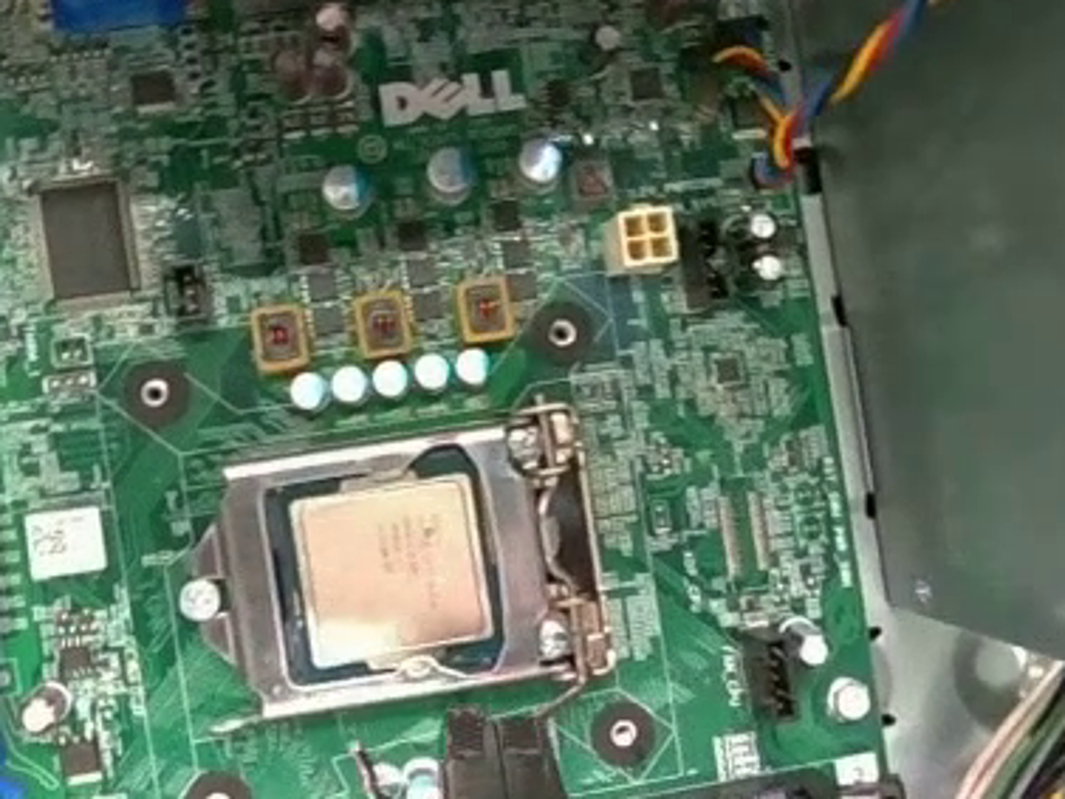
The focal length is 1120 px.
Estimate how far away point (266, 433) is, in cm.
20.4
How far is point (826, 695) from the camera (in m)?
0.21
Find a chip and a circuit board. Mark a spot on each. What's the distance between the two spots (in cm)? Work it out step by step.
Chip: pixel (86, 218), depth ≈ 20.1 cm
Circuit board: pixel (281, 238), depth ≈ 20.5 cm
Offset in the image plane ≈ 3.5 cm
Depth offset = 20.5 - 20.1 = 0.4 cm
Total distance = √(offset in the image plane² + depth offset²) = √(3.5² + 0.4²) = 3.5 cm
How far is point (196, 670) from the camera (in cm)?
20.2
